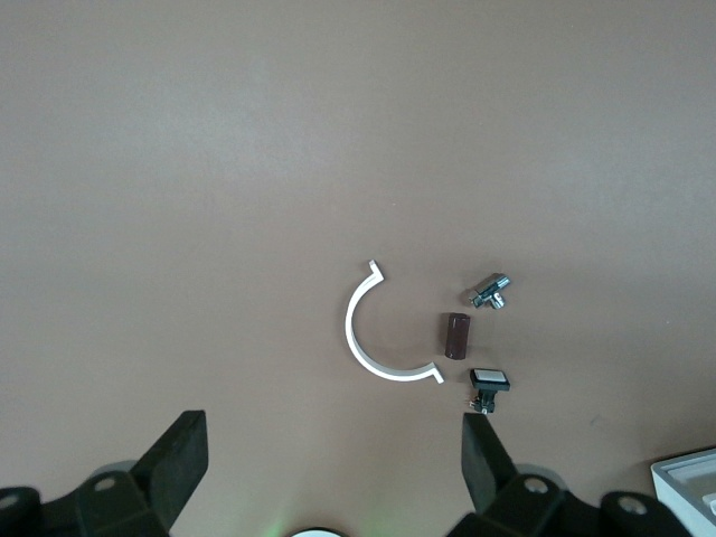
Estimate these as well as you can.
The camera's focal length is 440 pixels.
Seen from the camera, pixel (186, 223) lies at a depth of 24.0in.
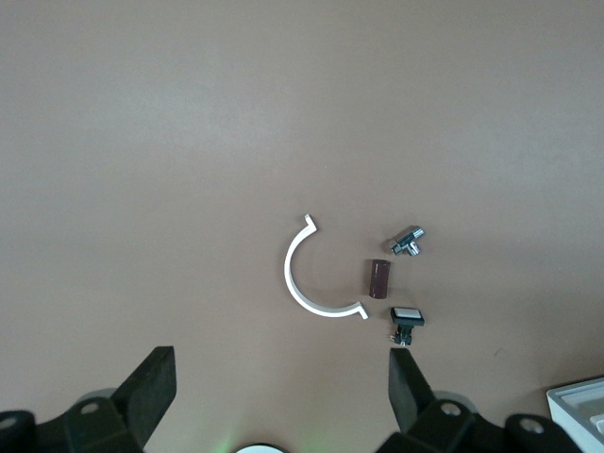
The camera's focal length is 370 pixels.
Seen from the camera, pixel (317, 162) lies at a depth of 23.5in.
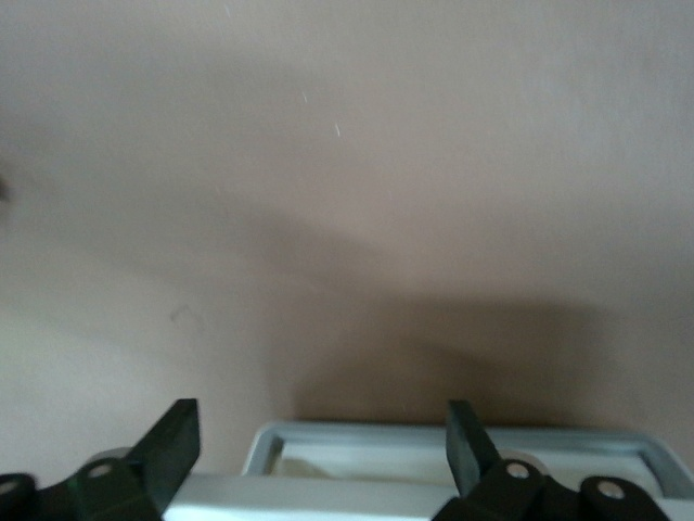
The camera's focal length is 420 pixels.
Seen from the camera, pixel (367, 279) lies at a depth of 10.7in.
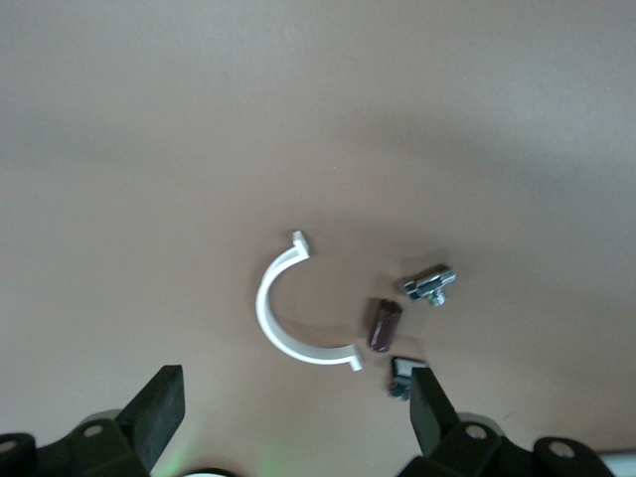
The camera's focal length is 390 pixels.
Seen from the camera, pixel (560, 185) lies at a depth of 16.3in.
